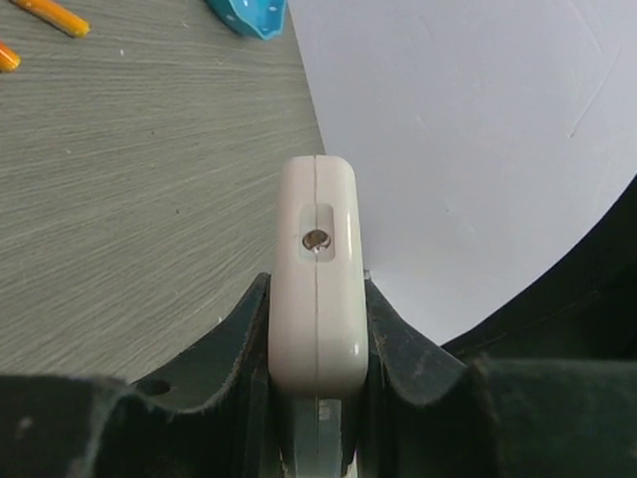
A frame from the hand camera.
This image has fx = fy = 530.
In this picture, how far from the camera is the white remote control near [319, 208] (mm)? Just the number. 99
distance from camera to the point at [66, 133] (mm)? Just the number. 277
Measured from the camera, is the point at [47, 75] farther than the point at [461, 306]? Write 1 for yes and 0 for no. 0
I'd like to know the distance between the white remote control near [319, 208] and the point at [47, 75]. I need it in mm. Just the number. 236
Which has the larger distance to the camera, the point at [585, 345] or the point at [543, 94]? point at [543, 94]
what depth is the point at [251, 234] at
I need it in mm. Just the number. 455
